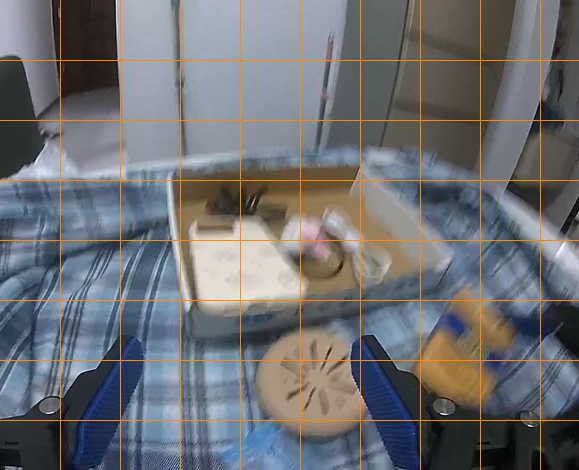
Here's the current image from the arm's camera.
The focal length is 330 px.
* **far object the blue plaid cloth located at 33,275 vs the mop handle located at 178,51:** The mop handle.
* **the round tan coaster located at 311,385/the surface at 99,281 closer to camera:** The round tan coaster located at 311,385.
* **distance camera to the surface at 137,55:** 107cm.
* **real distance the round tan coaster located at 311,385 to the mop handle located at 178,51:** 131cm.
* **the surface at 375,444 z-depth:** 18cm.
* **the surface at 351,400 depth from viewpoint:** 19cm.
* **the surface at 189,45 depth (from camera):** 112cm.
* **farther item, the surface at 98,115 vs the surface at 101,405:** The surface at 98,115.
